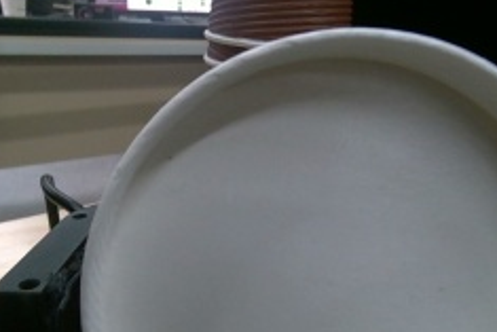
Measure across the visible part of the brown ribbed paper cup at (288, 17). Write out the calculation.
Actual span ≈ 7.8 cm
Endpoints: (210, 17), (352, 17)
Apparent span = 352 - 210 = 142 px
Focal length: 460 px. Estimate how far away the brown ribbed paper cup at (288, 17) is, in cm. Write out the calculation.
Distance from the camera = focal length * actual span / apparent span = 460 * 7.8 / 142 = 25.3 cm
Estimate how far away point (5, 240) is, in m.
0.433
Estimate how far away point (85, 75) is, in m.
1.504
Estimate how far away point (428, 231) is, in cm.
8.3
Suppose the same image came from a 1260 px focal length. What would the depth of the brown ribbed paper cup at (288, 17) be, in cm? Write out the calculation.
Distance from the camera = focal length * actual span / apparent span = 1260 * 7.8 / 142 = 69.2 cm
